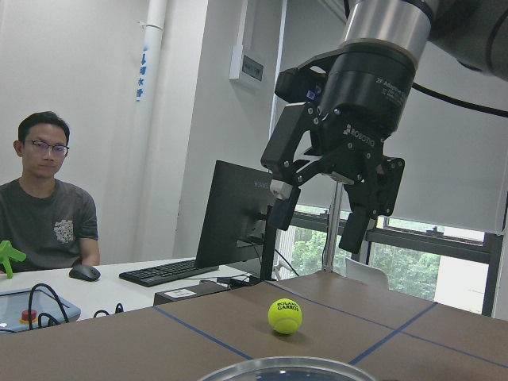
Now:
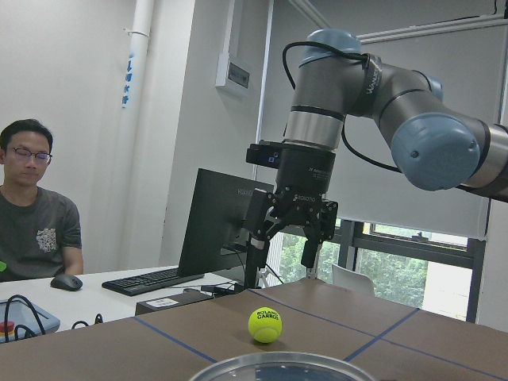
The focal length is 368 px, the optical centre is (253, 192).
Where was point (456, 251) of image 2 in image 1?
[472, 246]
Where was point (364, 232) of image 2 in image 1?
[378, 226]
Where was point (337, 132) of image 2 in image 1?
moved
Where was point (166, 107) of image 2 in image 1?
[180, 100]
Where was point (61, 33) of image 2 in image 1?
[76, 27]
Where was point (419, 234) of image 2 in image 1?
[434, 228]
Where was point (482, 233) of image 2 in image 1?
[500, 228]
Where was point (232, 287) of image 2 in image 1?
[247, 279]
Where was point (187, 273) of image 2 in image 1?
[203, 265]
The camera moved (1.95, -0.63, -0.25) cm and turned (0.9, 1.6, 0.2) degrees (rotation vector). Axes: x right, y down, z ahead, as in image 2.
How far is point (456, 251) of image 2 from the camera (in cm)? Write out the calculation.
Same point in image 1: (472, 246)
Lens distortion: small
Corrected for the turn = (472, 246) rotated by (-0.9, -1.6, -0.2) degrees = (459, 250)
Shift in x = 459 − 456 = 3 px, too small to triangulate
Estimated depth ≈ 244.2 cm
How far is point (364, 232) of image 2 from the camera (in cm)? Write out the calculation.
Same point in image 1: (378, 226)
Lens distortion: small
Corrected for the turn = (378, 226) rotated by (-0.9, -1.6, -0.2) degrees = (367, 231)
Shift in x = 367 − 364 = 3 px, too small to triangulate
Estimated depth ≈ 281.0 cm
